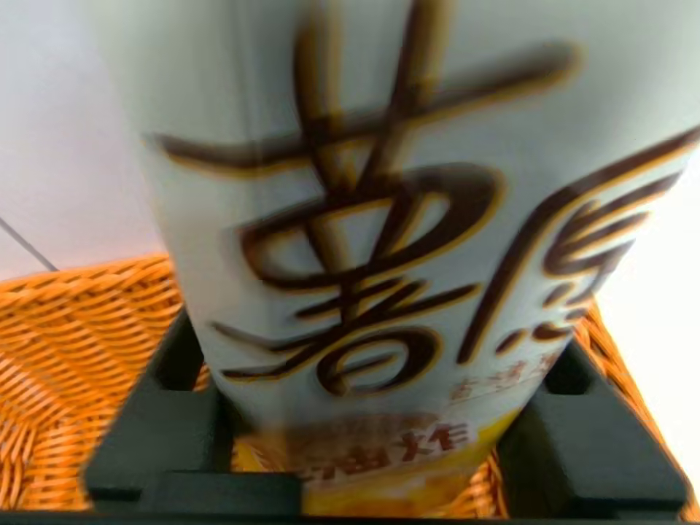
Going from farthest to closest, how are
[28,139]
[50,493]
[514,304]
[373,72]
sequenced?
[50,493] > [28,139] > [514,304] > [373,72]

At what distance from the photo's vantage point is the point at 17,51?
0.438ft

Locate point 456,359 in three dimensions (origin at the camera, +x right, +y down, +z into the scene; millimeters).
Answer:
(15, 14, 70)

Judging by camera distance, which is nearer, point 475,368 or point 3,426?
point 475,368

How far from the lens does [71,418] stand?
0.245 m

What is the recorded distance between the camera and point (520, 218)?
5.3 cm

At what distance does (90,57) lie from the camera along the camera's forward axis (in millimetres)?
139

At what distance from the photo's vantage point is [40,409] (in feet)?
0.775

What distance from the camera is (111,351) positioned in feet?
0.726

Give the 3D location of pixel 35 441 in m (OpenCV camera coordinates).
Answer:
(-0.167, 0.095, 0.237)

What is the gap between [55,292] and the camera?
0.639ft

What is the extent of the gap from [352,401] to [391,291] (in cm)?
2.5

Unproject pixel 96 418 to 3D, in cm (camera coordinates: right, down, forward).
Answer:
(-13.7, 8.5, 24.5)

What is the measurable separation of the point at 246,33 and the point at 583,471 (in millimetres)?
76

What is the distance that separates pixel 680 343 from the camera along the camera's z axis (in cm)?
25.5

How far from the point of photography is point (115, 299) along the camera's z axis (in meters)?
0.200

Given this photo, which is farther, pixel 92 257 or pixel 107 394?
pixel 107 394

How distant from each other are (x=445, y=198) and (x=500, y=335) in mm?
28

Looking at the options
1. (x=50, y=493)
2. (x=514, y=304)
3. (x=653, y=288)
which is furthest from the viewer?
(x=653, y=288)

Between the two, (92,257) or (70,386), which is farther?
(70,386)

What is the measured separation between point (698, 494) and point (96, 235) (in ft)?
0.932

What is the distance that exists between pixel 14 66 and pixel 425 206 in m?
0.151

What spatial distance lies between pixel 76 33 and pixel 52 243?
10.0 cm
